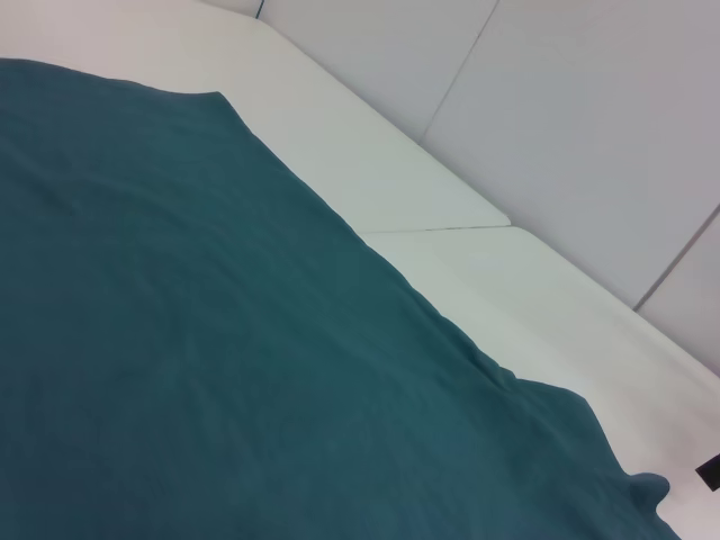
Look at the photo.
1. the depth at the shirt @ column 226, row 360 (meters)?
Roughly 0.397m
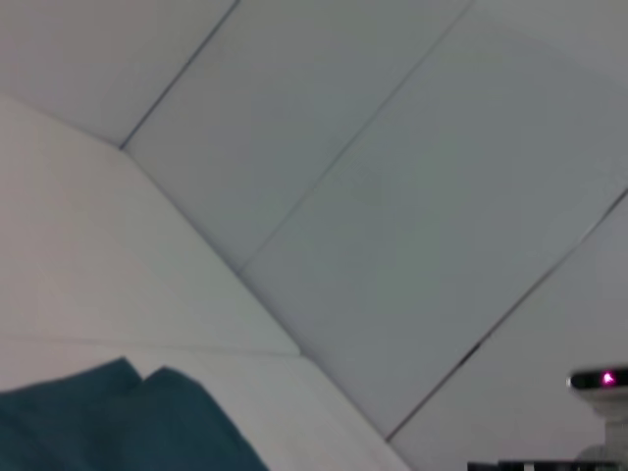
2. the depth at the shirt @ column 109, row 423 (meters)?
Roughly 0.466m
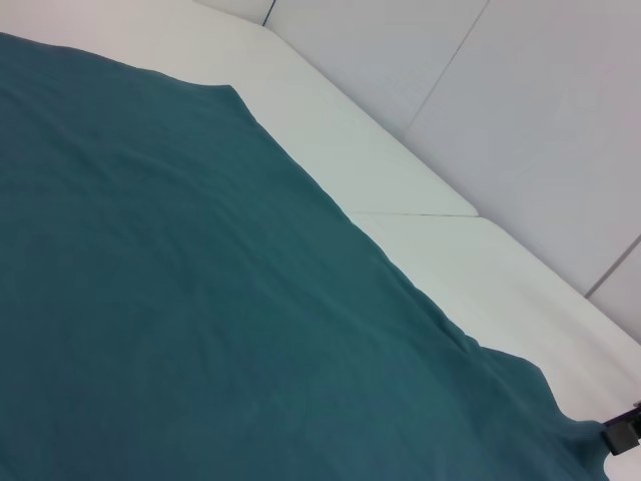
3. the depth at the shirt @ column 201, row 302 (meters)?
Roughly 0.400m
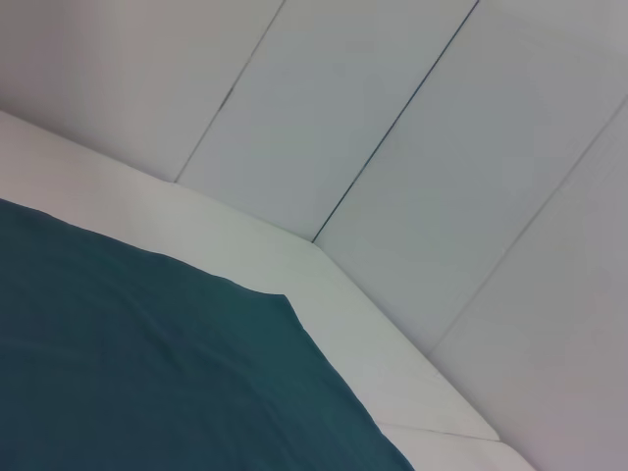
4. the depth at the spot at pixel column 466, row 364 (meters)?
Roughly 1.028m
